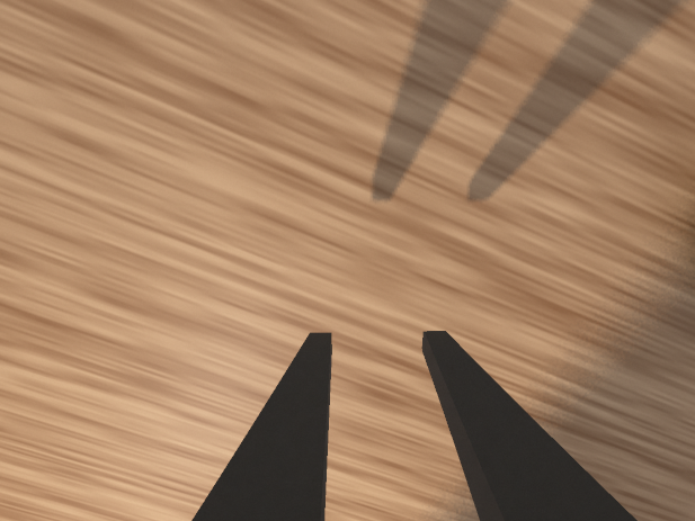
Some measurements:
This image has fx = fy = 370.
Q: Estimate the true distance between pixel 210,348 and pixel 279,24. I need it in inches. Tell me briefly.
A: Looks like 5.1 in.
Q: Estimate the true distance between pixel 319,233 and pixel 14,206. I need it in inches. Tell me briefly.
A: Looks like 4.7 in.
Q: Estimate the true distance between pixel 683,393 and pixel 279,226. I need it in inches. Tell me briefly.
A: Looks like 7.9 in.
